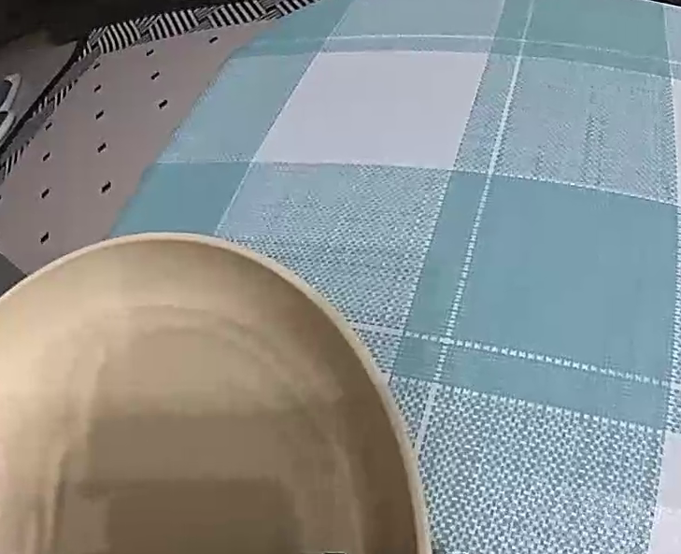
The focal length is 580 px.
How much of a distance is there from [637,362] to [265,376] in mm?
97

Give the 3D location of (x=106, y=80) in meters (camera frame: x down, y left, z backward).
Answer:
(-0.524, 0.581, -1.306)

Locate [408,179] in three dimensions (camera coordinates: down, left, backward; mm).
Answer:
(-32, -21, -185)

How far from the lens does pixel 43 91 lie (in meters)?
1.43

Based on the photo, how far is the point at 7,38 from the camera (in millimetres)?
1711

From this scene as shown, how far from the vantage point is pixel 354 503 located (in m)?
0.12

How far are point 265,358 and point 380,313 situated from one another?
0.111 ft

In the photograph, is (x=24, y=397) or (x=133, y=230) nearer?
(x=24, y=397)

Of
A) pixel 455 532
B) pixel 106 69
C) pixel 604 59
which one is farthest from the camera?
pixel 106 69

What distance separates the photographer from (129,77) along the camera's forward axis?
1270 millimetres

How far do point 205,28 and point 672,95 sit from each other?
52.14 inches

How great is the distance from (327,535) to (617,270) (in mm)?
106

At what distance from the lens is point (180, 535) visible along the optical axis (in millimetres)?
137

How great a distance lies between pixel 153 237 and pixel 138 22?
1.59m

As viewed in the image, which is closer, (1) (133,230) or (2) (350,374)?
(2) (350,374)

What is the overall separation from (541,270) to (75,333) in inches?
5.68

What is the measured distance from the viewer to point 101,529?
145mm

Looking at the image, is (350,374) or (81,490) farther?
(81,490)

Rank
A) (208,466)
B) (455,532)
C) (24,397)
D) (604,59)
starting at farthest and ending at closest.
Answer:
(604,59)
(24,397)
(208,466)
(455,532)

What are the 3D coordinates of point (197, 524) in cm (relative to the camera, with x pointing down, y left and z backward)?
(6.3, 3.9, -13.7)

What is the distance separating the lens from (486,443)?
0.13 metres

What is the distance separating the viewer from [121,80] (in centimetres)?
127.5

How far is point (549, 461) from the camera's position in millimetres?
123
